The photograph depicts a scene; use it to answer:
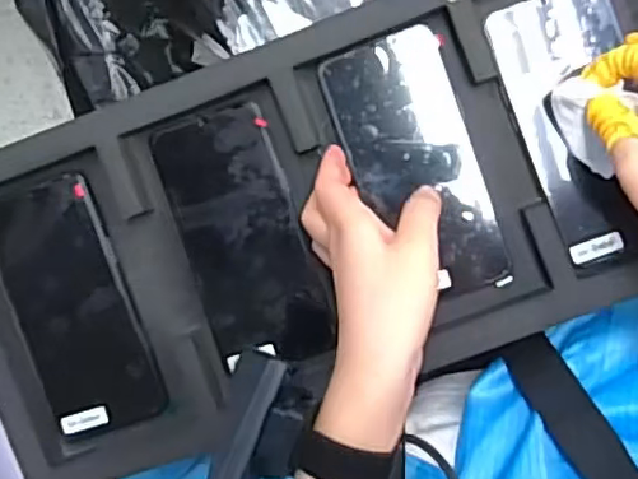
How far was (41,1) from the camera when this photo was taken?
52.5 cm

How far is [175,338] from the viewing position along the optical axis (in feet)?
1.644

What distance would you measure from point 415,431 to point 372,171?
0.590 feet

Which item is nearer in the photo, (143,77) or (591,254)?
(591,254)

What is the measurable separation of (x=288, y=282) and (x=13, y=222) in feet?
0.600

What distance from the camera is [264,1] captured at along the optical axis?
34.01 inches

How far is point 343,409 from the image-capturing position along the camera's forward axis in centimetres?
38.2

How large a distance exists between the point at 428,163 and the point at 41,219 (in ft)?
0.819

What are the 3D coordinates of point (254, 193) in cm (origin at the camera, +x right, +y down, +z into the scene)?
(-4.0, -2.9, 48.4)

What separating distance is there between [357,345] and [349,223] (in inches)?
2.51

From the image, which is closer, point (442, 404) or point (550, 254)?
point (550, 254)

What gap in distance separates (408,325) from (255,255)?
138mm

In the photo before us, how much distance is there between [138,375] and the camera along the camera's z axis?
506 millimetres

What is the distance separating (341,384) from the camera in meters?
0.387

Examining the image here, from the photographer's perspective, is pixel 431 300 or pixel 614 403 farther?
pixel 614 403

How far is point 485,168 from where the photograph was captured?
48.0 cm

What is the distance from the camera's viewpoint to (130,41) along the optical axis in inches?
20.28

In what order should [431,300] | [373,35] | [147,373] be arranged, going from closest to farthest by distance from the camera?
[431,300]
[373,35]
[147,373]

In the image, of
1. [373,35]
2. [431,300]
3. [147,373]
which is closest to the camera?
[431,300]

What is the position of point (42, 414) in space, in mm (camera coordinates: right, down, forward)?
(-178, 113, 515)

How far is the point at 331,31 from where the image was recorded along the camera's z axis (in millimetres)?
461

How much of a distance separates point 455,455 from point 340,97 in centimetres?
23.7

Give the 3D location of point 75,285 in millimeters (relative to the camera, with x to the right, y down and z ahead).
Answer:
(-156, 29, 505)
